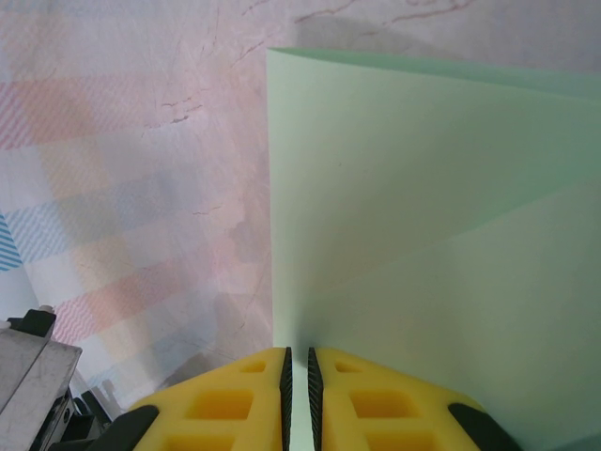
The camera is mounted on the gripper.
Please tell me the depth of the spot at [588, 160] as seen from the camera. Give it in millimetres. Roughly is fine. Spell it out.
Forty-two millimetres.
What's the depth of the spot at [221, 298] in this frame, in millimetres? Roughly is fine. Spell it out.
One hundred twenty millimetres.
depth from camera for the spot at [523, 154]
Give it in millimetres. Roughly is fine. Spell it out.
Forty-six millimetres.
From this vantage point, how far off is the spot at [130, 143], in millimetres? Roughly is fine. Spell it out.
One hundred twenty-nine millimetres.
